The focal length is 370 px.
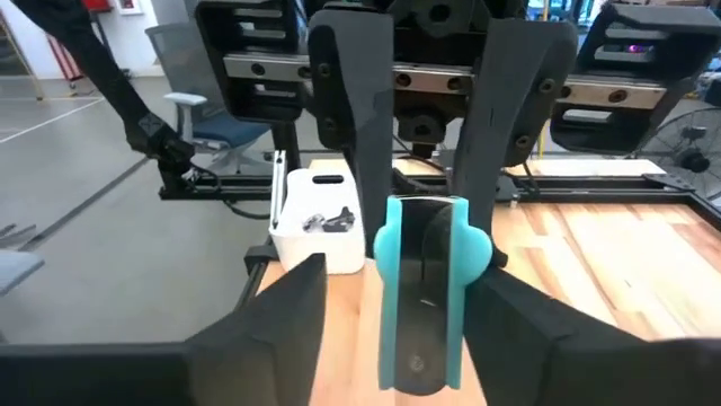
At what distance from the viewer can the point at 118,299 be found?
166.5cm

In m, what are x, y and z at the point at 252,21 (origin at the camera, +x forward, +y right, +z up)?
(0.144, -0.041, 0.073)

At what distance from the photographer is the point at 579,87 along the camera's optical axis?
139 millimetres

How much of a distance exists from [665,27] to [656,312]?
1.596ft

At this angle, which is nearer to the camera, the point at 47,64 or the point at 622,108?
the point at 622,108

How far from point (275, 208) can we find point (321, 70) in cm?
52.1

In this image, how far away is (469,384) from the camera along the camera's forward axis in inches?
15.46

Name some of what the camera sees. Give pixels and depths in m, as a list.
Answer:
- teal stapler remover [423,287]: 0.093 m

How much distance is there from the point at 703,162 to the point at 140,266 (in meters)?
3.02

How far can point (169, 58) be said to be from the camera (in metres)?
2.20

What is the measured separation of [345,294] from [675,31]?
45.2 cm

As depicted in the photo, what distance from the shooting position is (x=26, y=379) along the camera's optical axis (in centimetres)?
3.5

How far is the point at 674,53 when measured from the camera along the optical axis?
0.13 m

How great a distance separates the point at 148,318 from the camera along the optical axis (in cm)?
155.7

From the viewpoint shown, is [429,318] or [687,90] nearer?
[429,318]

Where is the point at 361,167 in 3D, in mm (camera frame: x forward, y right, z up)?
(110, 1, 11)

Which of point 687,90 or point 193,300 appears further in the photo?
point 193,300

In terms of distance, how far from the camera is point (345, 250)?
520 mm
